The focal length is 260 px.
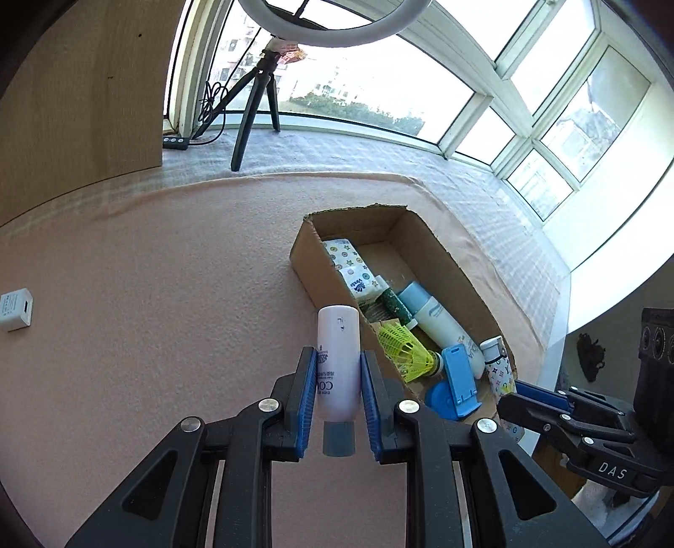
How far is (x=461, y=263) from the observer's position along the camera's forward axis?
17.23 inches

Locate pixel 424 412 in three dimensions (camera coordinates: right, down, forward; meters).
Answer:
(0.028, 0.041, 0.075)

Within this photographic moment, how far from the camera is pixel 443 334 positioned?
0.274m

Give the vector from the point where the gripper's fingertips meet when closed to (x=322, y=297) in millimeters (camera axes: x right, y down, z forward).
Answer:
(-16, -25, 115)

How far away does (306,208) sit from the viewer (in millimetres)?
346

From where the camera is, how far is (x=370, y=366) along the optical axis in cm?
10.6

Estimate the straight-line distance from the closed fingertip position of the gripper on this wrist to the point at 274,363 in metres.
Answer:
0.107

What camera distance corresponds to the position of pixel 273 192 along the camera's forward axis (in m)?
0.339

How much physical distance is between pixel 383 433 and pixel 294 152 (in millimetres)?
480

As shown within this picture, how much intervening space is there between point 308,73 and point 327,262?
1.619ft

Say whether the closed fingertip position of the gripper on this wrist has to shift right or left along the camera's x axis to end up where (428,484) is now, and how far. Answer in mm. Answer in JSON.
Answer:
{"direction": "right", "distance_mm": 21}

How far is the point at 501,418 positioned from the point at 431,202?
1.611 ft

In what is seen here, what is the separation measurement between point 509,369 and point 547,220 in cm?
159.0

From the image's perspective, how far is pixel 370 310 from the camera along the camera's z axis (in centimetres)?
28.0

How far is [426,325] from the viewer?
280 millimetres

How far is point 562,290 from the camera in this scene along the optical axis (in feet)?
2.448

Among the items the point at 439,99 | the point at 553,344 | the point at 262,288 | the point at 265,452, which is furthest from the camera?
the point at 439,99

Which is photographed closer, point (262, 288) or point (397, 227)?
point (262, 288)

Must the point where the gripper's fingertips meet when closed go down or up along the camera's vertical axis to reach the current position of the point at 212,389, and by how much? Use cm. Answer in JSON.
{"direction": "down", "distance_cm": 4.7}

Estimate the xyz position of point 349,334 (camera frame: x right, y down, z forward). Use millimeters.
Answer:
(5, 21, 118)

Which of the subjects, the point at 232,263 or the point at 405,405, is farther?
the point at 232,263

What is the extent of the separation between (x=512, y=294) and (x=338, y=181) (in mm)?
434

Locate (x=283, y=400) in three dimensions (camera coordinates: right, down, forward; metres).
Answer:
(-0.019, 0.039, 0.083)

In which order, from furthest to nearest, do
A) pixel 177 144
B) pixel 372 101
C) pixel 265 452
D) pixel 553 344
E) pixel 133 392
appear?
pixel 372 101
pixel 553 344
pixel 177 144
pixel 133 392
pixel 265 452

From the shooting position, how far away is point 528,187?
1212 mm

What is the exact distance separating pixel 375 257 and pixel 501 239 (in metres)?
0.526

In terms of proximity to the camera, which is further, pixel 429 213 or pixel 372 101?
pixel 372 101
